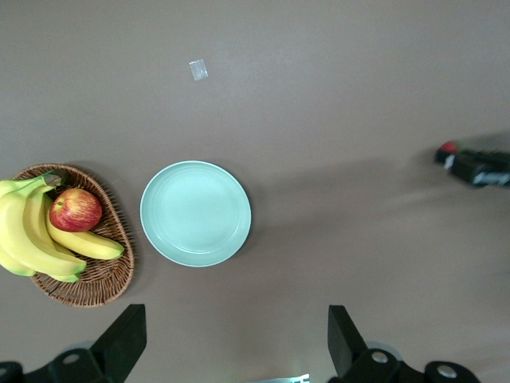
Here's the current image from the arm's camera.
<question>Which would use up less space in a suitcase: the plate at (195, 211) or the red-yellow apple?
A. the plate
B. the red-yellow apple</question>
<answer>B</answer>
<question>Suppose a life-size photo of the plate at (195, 211) is scaled to the real-world size of the red-yellow apple. Does it get enlarged?
A. no
B. yes</question>
<answer>A</answer>
<question>Where would you grab the red-yellow apple, its right or left side, to pull it in toward the middle of the image?
A. left
B. right</question>
<answer>B</answer>
